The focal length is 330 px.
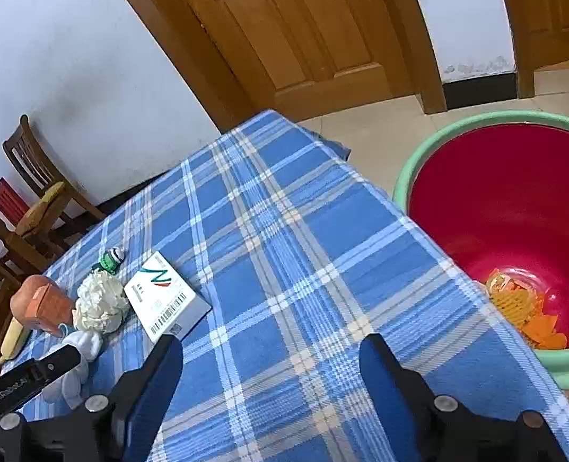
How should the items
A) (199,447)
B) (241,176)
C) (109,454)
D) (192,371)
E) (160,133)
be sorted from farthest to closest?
1. (160,133)
2. (241,176)
3. (192,371)
4. (199,447)
5. (109,454)

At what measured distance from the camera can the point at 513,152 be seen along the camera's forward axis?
0.270 m

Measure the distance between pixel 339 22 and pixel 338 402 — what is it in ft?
4.698

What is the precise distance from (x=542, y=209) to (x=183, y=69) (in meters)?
1.312

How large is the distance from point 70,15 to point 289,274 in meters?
1.556

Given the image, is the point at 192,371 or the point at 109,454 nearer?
the point at 109,454

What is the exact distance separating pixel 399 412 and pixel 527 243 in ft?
1.291

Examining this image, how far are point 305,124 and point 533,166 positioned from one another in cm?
136.7

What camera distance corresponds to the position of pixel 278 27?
1.231 meters

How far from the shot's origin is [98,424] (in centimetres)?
6.1

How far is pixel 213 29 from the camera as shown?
1.264 m

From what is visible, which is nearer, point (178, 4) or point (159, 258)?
point (159, 258)

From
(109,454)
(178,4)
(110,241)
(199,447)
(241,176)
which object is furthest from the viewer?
(178,4)

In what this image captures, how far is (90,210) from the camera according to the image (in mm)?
1691

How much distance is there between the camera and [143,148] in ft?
5.004

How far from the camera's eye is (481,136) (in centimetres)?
27.2

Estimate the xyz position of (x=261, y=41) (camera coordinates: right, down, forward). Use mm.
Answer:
(-93, -861, 1294)

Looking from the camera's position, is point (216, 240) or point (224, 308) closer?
point (224, 308)

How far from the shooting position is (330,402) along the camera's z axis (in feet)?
0.490

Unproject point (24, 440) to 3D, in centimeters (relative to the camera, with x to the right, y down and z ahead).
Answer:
(-6.3, 5.0, 4.7)

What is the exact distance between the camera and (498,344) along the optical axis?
0.130 m

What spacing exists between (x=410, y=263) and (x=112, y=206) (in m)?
2.060

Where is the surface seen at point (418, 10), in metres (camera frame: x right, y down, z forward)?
(0.480, -0.790, 0.888)
